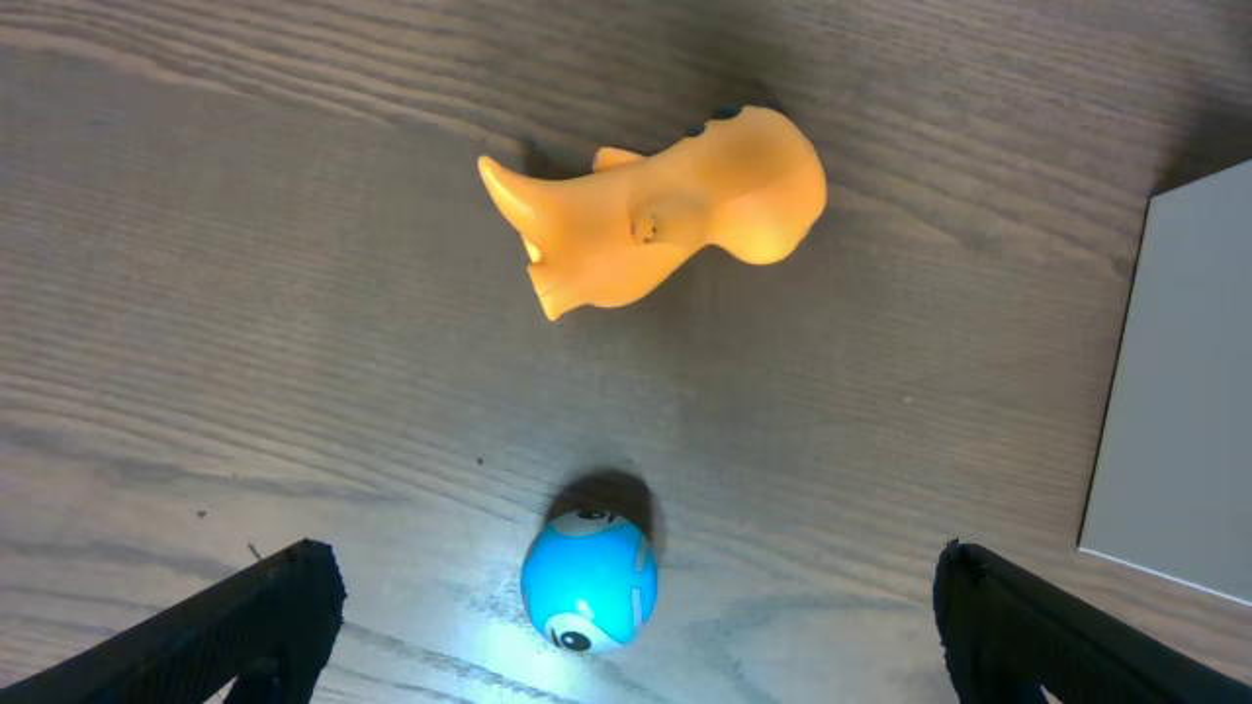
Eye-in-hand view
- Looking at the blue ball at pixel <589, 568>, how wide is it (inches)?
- ~2 inches
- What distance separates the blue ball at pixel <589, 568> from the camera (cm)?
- ~25 centimeters
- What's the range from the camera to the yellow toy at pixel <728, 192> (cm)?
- ~26 centimeters
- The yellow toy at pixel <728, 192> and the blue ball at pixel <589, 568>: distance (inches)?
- ~6 inches
